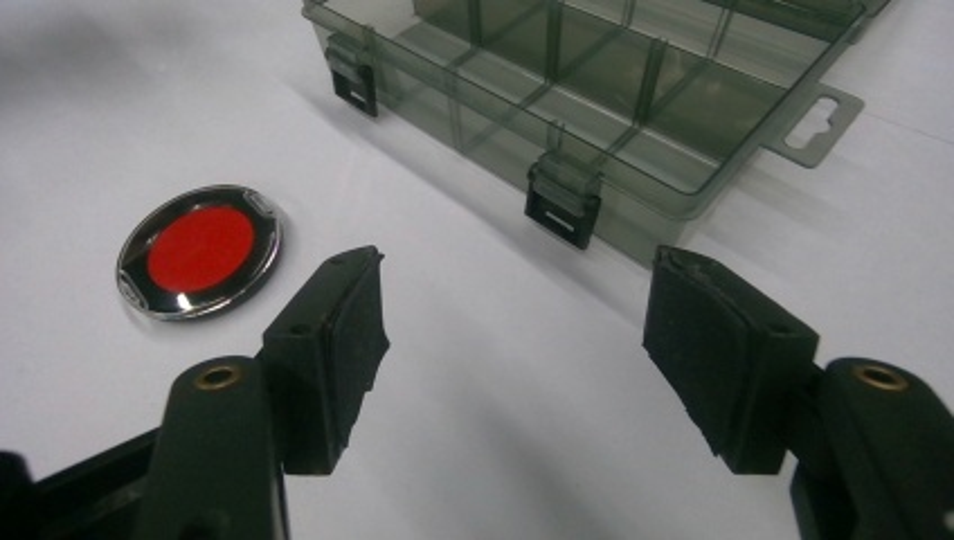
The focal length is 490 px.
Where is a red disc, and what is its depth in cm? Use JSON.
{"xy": [201, 250], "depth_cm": 18.3}
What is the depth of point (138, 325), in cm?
17.6
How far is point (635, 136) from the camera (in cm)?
20.7
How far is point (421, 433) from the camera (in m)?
0.147
